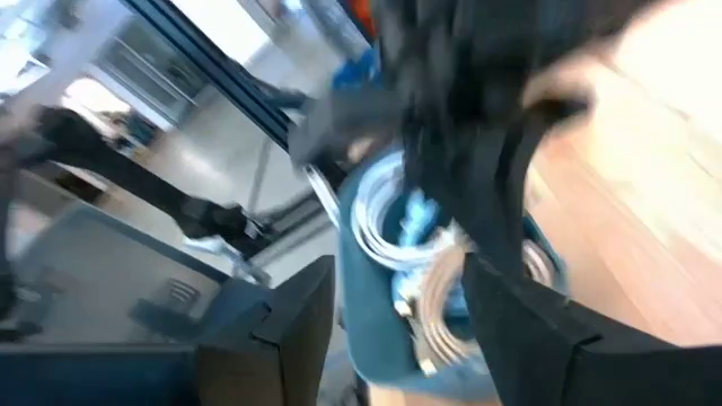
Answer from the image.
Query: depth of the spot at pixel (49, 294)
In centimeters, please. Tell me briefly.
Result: Relative to the camera, the spot at pixel (49, 294) sits at a depth of 109.5 cm.
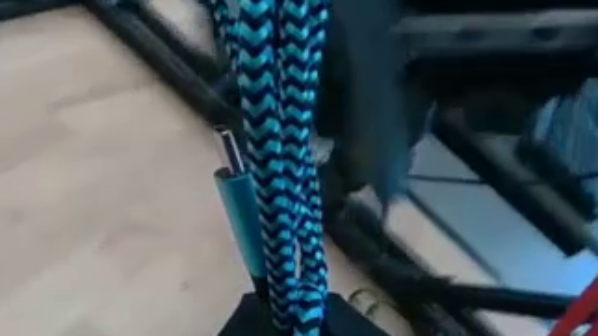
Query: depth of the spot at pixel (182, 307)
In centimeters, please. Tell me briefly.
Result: Relative to the camera, the spot at pixel (182, 307) sits at a depth of 50.6 cm.
